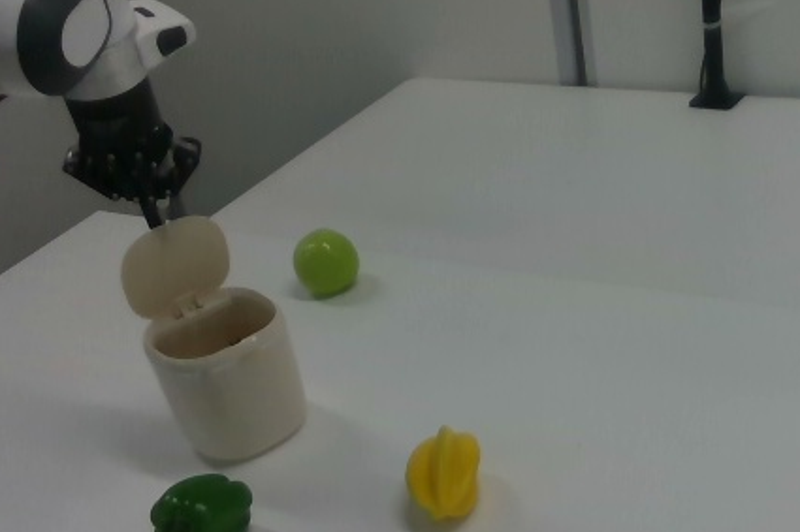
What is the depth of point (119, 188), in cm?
111.4
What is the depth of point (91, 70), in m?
0.971
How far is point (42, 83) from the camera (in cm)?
87.3
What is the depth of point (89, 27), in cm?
89.5
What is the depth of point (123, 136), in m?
1.034
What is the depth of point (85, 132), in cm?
103.3
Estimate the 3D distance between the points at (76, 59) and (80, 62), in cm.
0.6
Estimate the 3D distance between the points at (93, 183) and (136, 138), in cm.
9.2
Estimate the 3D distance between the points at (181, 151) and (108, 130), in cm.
7.9
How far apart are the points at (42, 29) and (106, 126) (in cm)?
17.6
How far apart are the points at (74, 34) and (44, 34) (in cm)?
2.8
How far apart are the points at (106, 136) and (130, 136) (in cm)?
2.1
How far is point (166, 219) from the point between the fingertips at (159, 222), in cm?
1.7
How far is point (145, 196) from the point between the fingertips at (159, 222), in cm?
3.8
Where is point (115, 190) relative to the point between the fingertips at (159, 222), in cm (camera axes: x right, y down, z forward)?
-2.4, -2.6, -5.1
